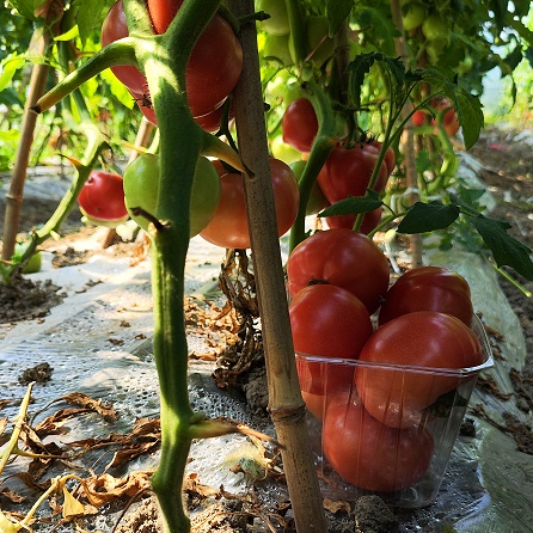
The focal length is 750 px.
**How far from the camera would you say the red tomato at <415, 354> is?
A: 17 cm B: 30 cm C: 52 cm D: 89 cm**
C

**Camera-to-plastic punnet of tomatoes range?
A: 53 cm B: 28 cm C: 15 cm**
A

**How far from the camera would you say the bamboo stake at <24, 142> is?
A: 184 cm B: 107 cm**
B

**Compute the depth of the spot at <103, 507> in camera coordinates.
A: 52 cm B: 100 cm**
A

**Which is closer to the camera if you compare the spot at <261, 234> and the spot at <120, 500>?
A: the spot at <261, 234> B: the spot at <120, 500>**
A

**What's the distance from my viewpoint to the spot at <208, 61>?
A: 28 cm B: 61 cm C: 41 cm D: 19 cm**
C

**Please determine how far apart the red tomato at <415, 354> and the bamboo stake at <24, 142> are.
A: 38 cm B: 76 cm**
B

